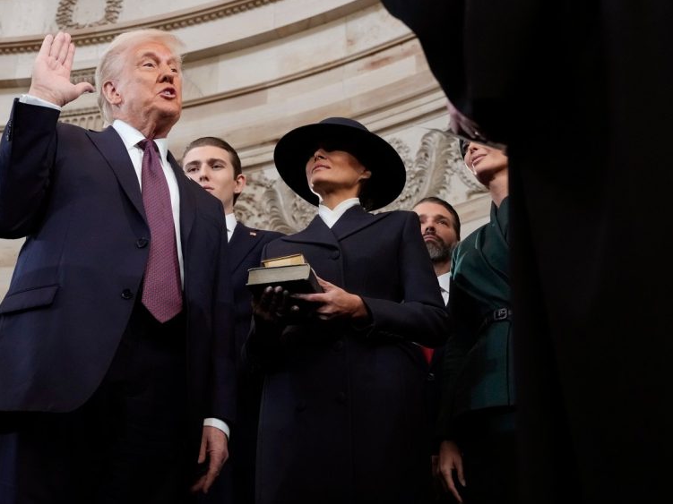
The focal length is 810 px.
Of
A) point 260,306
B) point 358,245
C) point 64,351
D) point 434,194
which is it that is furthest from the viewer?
point 434,194

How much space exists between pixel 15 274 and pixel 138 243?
11.8 inches

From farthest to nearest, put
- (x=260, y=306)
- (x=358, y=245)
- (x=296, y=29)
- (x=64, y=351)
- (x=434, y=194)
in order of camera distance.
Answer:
(x=296, y=29)
(x=434, y=194)
(x=358, y=245)
(x=260, y=306)
(x=64, y=351)

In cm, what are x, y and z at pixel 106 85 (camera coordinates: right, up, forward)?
(-69, 50, 243)

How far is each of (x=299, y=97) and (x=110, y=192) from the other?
165 inches

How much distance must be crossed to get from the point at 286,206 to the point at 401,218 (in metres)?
3.38

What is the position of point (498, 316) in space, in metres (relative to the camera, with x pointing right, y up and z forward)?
(0.44, -0.17, 2.17)

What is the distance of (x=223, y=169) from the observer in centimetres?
349

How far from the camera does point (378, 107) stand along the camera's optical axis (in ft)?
18.4

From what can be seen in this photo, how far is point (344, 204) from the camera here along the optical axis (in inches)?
103

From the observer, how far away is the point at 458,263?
2.43m

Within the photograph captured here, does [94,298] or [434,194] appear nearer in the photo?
[94,298]

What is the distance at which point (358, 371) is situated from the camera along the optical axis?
2207mm

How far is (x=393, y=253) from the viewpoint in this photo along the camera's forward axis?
2448mm

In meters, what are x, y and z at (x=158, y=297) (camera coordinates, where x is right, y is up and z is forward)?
(-0.43, -0.11, 1.97)

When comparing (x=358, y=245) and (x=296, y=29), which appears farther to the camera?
(x=296, y=29)

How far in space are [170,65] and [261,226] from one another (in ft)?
11.2

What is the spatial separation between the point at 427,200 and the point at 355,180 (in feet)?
4.62

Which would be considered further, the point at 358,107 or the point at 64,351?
the point at 358,107

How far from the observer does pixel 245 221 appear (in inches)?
233

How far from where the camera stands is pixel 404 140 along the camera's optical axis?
18.0 feet

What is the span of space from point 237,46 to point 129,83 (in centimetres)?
447

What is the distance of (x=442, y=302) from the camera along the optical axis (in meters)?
2.33
